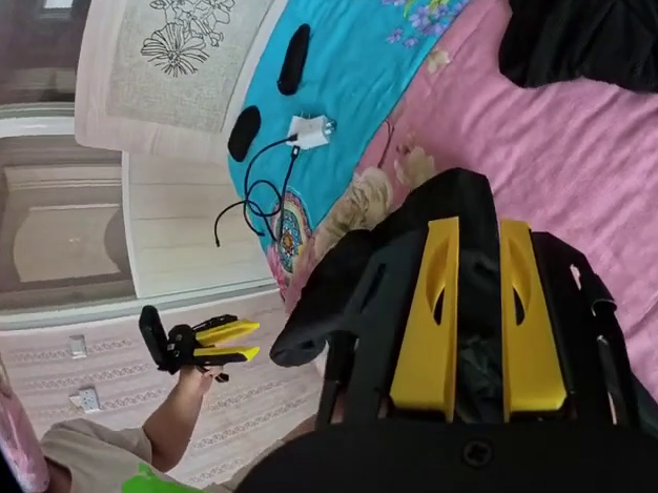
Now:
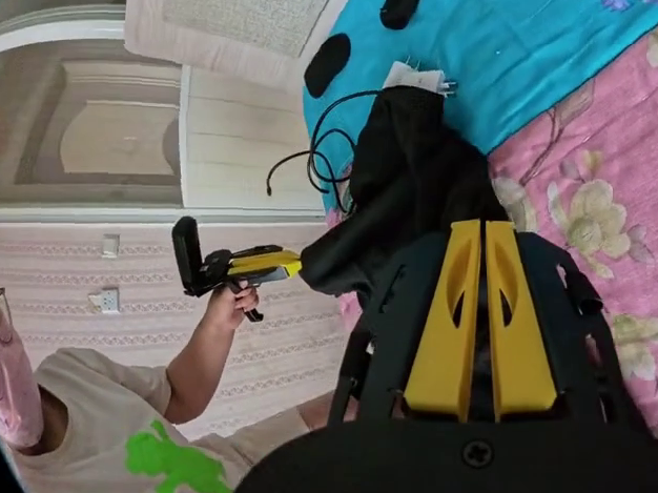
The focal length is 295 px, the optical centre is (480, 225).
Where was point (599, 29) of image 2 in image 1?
[403, 62]
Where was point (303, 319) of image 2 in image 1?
[270, 382]
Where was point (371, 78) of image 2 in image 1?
[279, 134]
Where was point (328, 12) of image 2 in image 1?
[238, 91]
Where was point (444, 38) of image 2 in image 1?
[322, 93]
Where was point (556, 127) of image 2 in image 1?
[390, 128]
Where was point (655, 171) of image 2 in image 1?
[441, 129]
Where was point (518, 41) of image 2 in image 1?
[363, 83]
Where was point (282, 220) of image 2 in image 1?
[226, 296]
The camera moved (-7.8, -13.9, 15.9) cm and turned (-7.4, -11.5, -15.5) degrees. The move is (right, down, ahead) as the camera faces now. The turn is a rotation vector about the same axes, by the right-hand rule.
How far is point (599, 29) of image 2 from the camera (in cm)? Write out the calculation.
Same point in image 1: (403, 62)
Lens distortion: too large to triangulate
Estimated depth ~ 24.0 cm
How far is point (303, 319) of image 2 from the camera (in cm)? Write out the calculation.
Same point in image 1: (270, 382)
Lens distortion: too large to triangulate
Estimated depth ~ 147.4 cm
